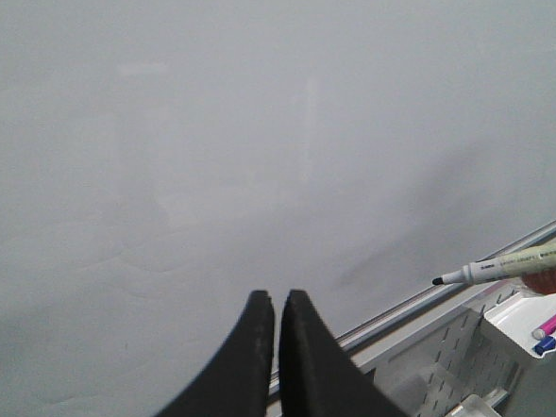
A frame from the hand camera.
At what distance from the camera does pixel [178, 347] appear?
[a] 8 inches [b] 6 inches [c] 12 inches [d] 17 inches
c
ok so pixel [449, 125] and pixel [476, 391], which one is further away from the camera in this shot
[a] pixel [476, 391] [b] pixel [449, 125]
a
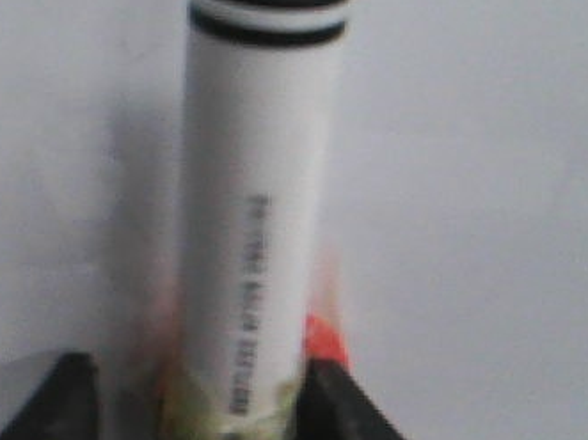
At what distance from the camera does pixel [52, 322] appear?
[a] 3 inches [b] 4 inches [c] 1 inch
b
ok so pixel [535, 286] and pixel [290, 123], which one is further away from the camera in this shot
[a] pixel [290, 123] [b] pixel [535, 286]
b
